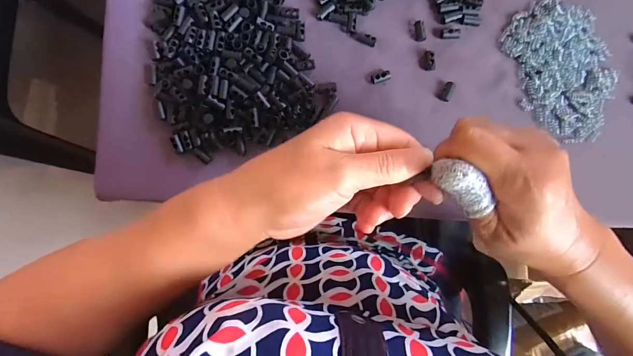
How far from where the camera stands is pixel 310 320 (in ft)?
0.640

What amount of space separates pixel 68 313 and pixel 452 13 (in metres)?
0.397

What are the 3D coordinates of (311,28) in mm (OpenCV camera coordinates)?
(-5, -146, 313)

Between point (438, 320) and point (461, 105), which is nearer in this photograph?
point (438, 320)

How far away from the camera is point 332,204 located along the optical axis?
0.179 metres

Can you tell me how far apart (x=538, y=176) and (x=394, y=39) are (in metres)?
0.207

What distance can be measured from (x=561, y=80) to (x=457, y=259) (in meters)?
0.231

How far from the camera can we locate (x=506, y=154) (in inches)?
6.84

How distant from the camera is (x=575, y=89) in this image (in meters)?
0.317

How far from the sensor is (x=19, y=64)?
59.8 centimetres

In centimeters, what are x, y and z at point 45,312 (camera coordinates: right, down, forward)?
(-17.1, 8.5, 20.2)

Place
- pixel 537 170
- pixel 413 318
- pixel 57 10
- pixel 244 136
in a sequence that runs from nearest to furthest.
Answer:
pixel 537 170 → pixel 413 318 → pixel 244 136 → pixel 57 10

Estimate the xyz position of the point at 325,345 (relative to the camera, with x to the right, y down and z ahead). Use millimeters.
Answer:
(5, 95, 181)

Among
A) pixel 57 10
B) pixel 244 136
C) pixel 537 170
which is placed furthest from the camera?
pixel 57 10

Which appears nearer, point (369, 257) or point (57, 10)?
point (369, 257)

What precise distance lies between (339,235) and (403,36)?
0.736 feet

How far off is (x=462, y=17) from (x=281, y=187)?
0.269m

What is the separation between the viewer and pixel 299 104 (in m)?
0.308

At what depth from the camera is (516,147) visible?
7.09 inches

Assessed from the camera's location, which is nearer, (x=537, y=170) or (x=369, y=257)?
(x=537, y=170)

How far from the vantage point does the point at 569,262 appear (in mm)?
200

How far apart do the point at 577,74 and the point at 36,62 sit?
2.860ft

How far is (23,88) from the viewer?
0.617 metres
